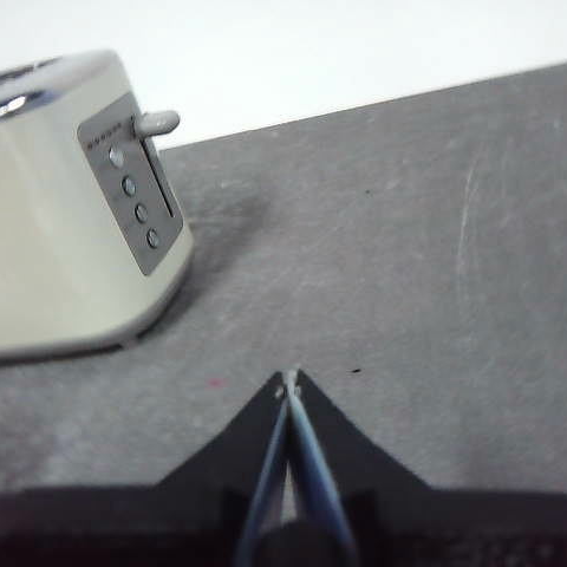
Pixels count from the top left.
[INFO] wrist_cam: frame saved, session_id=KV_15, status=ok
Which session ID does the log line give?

The session ID is KV_15.

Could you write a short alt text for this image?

Gripper view of a cream toaster on a worn grey surface.

How far forward until the jaws are level with the toaster at x=21, y=223? Report lengths in centimeters. Round it. Number only.

21

Should the TCP slide left or right to align with the toaster at x=21, y=223?

left

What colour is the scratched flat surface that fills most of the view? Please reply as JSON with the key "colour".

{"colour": "grey"}

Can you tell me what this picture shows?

A cream-white toaster with a grey control panel sits at the left of a scuffed grey surface, with dark gripper fingers coming in from the bottom edge.

